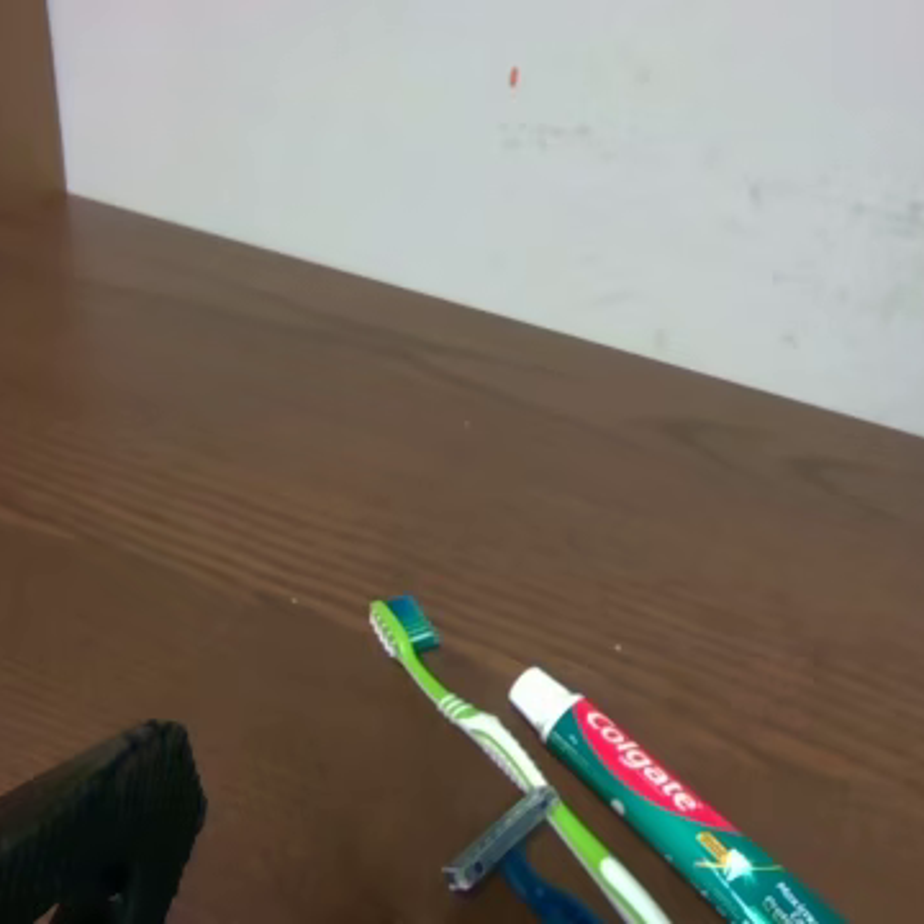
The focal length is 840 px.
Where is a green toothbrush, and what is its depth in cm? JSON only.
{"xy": [399, 619], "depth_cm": 33.0}
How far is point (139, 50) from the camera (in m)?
0.60
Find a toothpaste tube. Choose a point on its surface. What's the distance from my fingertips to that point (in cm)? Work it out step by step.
Where the fingertips would meet: pixel (566, 758), depth ≈ 9.5 cm
Toothpaste tube: pixel (717, 861), depth ≈ 26.1 cm
Ahead = object depth - fingertip depth = 26.1 - 9.5 = 16.6 cm
Right of the fingertips ≈ 4.6 cm
Down from the fingertips ≈ 9.1 cm
Distance = √(ahead² + right² + down²) = √(16.6² + 4.6² + 9.1²) = 19.5 cm
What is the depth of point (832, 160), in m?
0.53
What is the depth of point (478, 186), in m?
0.59
